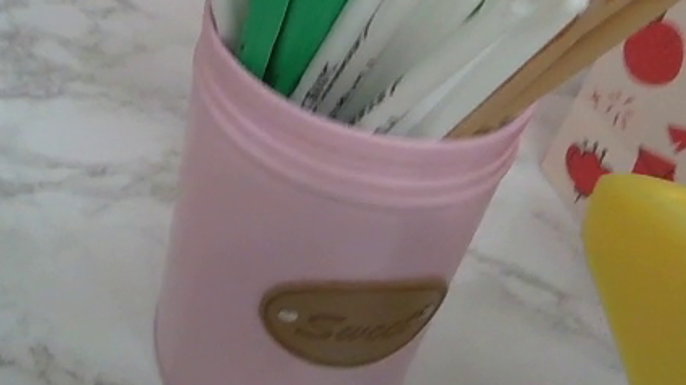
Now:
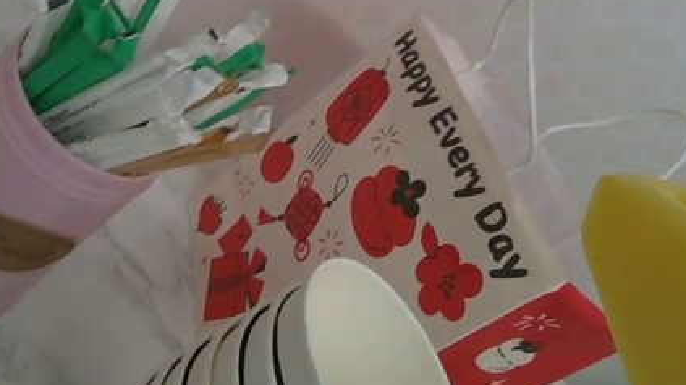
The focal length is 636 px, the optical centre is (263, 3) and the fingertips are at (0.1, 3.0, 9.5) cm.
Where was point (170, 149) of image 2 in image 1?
[555, 34]
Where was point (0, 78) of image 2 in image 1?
[206, 69]
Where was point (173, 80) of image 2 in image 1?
out of view
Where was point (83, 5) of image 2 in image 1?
out of view
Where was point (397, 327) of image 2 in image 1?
out of view
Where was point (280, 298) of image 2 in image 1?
out of view
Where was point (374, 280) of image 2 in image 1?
out of view
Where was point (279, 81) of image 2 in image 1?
out of view
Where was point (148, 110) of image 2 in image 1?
out of view
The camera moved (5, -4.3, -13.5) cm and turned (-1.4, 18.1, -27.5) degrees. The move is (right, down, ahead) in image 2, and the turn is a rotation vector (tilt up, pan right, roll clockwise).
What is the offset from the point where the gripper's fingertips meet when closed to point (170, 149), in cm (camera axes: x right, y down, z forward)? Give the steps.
Match in image 1: (555, 34)
Lens distortion: small
With the camera's turn undone = (555, 34) rotated by (1.4, -18.1, 27.5) degrees = (304, 92)
Disparity in x = 304 - 170 = 134 px
Pixels from centre = 304 - 263 = 41 px
Depth = (focal length * move right - pixels from centre * move ahead) / disparity = (636 * 5 - 41 * (-13.5)) / 134 = (3180 - (-553.5)) / 134 = 3733.5 / 134 = 27.9 cm
Right of the camera = (x - centre x) * depth / focal length = (170 - 263) * 27.9 / 636 = -4.1 cm
Down from the camera = (y - centre y) * depth / focal length = (149 - 3) * 27.9 / 636 = 6.4 cm
Offset = (right, down, depth) - fingertips = (-4.1, 6.4, 27.9) - (0.1, 3.0, 9.5) = (-4.2, 3.4, 18.4) cm
Between the fingers? no
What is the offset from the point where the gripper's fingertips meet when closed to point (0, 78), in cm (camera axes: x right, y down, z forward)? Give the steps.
Match in image 1: (206, 69)
Lens distortion: small
With the camera's turn undone = (206, 69) rotated by (1.4, -18.1, 27.5) degrees = (-25, -28)
Disparity in y = -28 - 78 = -106 px
Pixels from centre = -28 - 3 = -31 px
Depth = (focal length * move down - pixels from centre * move ahead) / disparity = (636 * (-4.3) - (-31) * (-13.5)) / (-106) = (-2734.8 - 418.5) / (-106) = -3153.3 / (-106) = 29.7 cm
Right of the camera = (x - centre x) * depth / focal length = (0 - 263) * 29.7 / 636 = -12.3 cm
Down from the camera = (y - centre y) * depth / focal length = (78 - 3) * 29.7 / 636 = 3.5 cm
Offset = (right, down, depth) - fingertips = (-12.3, 3.5, 29.7) - (0.1, 3.0, 9.5) = (-12.4, 0.5, 20.2) cm
Between the fingers? no
